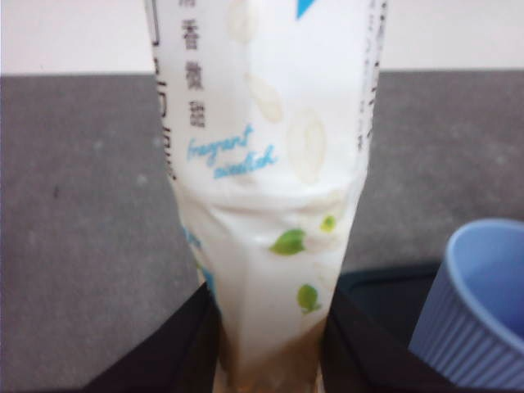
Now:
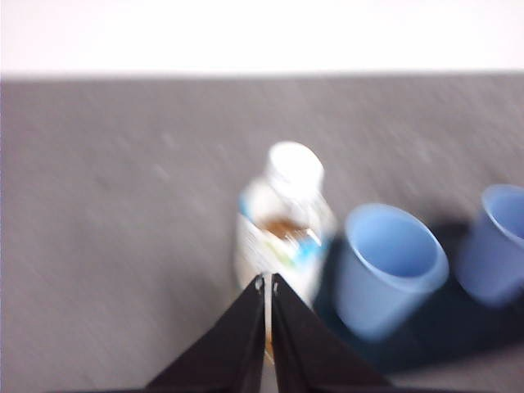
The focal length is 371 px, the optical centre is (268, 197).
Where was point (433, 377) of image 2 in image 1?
out of view
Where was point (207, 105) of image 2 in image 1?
hidden
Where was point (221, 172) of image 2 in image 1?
hidden
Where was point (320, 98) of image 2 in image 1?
hidden
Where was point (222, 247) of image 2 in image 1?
hidden
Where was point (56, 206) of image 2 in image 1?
out of view
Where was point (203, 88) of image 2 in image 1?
hidden
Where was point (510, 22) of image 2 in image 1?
out of view
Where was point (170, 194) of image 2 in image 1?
[155, 211]
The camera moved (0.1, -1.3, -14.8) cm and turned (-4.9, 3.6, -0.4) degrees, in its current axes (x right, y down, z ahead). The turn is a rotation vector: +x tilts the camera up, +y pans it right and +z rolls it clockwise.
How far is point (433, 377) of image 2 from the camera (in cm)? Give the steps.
In image 1: out of view, so can't triangulate
Estimated depth ~ 35.9 cm
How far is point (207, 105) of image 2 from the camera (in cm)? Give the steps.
In image 1: hidden, so can't triangulate
Estimated depth ~ 64.7 cm
